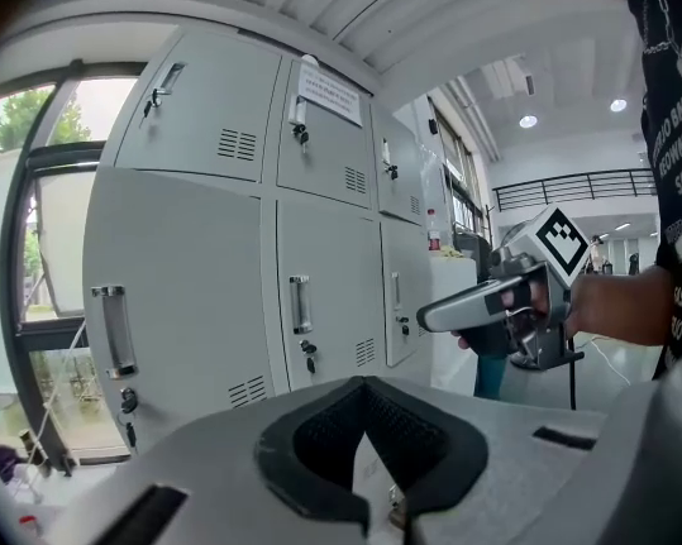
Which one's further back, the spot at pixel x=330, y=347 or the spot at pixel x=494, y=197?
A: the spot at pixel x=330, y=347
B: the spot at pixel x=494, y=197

B: the spot at pixel x=494, y=197

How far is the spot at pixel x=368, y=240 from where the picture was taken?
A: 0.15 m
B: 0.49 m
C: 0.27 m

B: 0.49 m

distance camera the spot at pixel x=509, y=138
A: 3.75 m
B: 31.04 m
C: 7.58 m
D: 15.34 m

A: 3.75 m

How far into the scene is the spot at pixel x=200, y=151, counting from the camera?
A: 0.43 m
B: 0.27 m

B: 0.27 m

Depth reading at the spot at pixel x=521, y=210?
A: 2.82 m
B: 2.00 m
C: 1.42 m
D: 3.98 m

D: 3.98 m

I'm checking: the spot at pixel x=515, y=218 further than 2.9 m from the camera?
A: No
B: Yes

B: Yes

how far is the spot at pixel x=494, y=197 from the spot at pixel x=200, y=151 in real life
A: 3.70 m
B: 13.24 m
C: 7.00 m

C: 7.00 m

